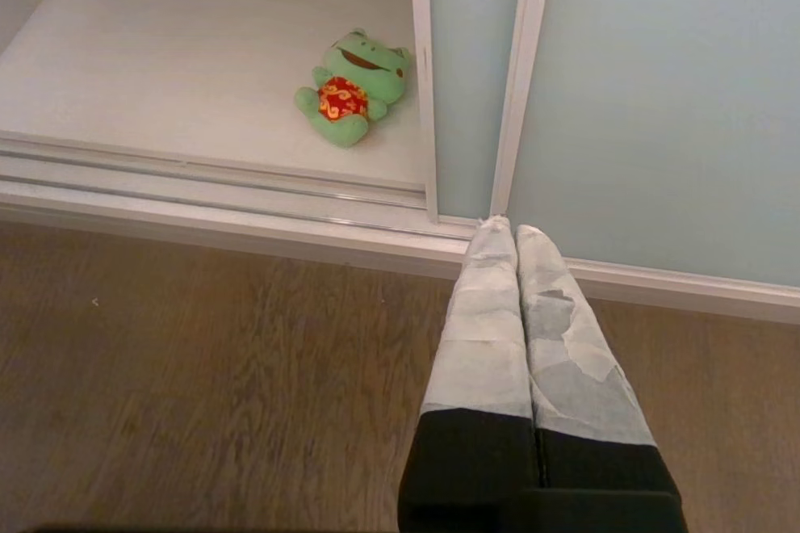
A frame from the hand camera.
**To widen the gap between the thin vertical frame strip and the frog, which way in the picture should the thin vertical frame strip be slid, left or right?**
Right

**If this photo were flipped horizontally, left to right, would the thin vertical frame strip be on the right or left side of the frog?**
Left

